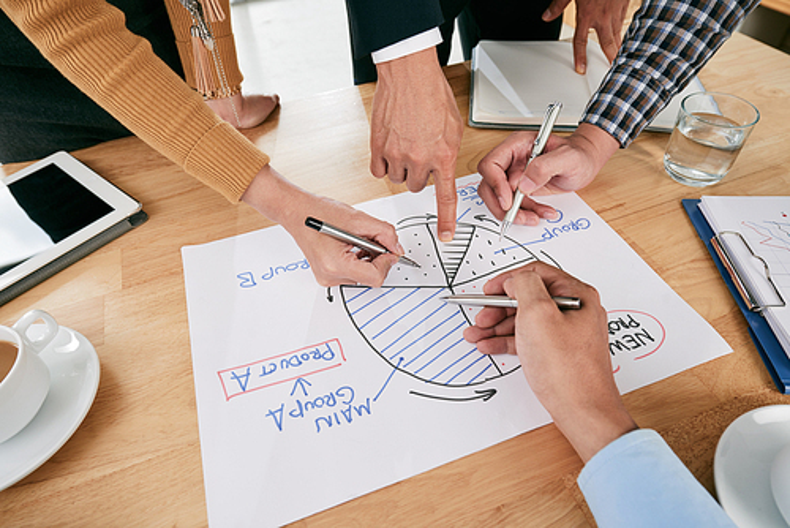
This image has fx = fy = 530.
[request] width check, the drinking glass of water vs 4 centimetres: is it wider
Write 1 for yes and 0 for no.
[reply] 1
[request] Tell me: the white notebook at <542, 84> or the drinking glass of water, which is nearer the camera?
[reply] The drinking glass of water is nearer the lens.
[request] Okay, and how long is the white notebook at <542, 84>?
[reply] Probably 29.1 centimetres.
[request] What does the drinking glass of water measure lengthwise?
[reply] close to 10.8 centimetres
